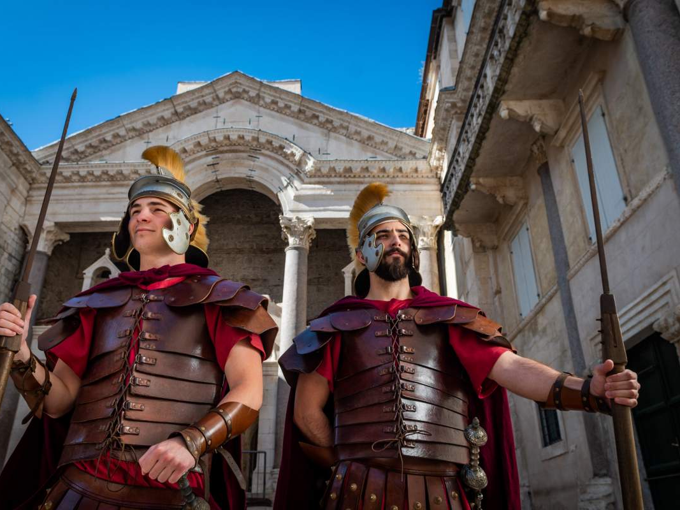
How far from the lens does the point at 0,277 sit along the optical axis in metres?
15.2

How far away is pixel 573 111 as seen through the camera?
25.4 feet

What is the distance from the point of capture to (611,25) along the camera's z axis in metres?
6.25

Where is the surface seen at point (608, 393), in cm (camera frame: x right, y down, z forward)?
(113, 58, 233)

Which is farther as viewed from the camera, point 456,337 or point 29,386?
point 456,337

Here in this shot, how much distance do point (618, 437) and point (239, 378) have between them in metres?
1.67

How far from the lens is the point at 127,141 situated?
17691 mm

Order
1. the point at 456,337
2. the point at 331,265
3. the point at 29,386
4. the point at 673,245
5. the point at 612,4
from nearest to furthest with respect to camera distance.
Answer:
the point at 29,386 < the point at 456,337 < the point at 673,245 < the point at 612,4 < the point at 331,265

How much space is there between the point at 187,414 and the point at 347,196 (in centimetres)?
1425

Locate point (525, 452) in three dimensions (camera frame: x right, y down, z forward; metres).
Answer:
(3.19, 3.39, 9.53)

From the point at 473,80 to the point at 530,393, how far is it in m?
10.8

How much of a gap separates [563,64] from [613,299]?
5961mm

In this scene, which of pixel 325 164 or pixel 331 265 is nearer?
pixel 325 164

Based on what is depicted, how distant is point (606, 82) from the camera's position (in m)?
6.93

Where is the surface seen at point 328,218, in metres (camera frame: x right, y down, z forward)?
(-0.35, -1.09, 16.39)

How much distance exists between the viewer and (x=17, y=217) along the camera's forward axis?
1620 centimetres

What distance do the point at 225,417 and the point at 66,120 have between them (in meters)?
1.97

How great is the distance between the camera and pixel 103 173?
16730 millimetres

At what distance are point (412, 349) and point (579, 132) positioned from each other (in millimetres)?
5865

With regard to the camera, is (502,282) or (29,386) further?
(502,282)

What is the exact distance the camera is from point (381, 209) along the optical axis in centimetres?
385

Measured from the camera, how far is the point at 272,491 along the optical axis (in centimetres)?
1249

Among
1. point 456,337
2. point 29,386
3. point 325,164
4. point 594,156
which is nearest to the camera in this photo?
point 29,386
